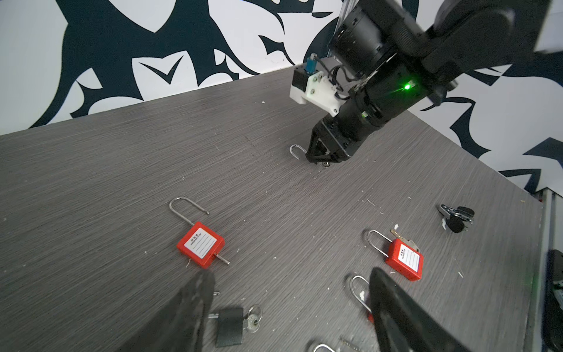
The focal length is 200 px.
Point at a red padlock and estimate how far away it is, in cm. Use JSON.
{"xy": [405, 259], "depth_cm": 30.0}
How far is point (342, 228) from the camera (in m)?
0.33
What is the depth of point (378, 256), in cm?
31.6
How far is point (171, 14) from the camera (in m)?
0.38
